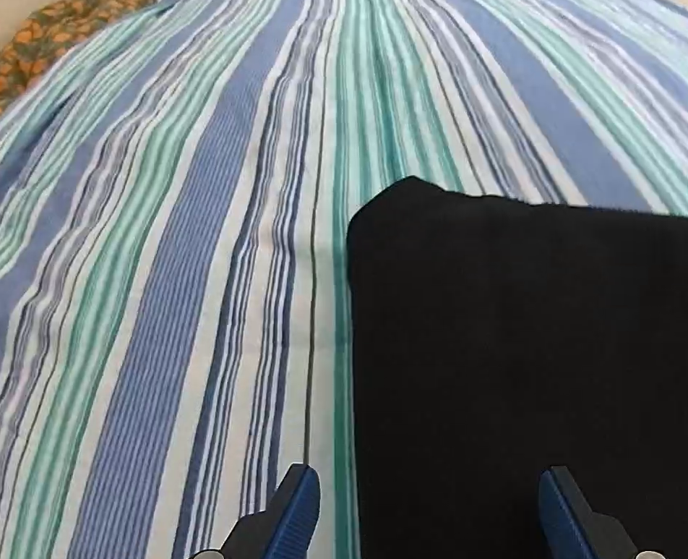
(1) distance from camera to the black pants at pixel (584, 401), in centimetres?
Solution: Maybe 15.4 centimetres.
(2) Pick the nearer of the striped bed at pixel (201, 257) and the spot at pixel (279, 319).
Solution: The spot at pixel (279, 319).
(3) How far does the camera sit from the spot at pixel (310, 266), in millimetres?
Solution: Around 266 millimetres.
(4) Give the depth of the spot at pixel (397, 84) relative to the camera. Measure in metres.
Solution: Around 0.421 metres.
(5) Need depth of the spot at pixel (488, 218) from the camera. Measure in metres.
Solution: The camera is 0.229 metres from the spot at pixel (488, 218).
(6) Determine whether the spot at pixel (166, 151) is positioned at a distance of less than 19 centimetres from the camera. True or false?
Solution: False.
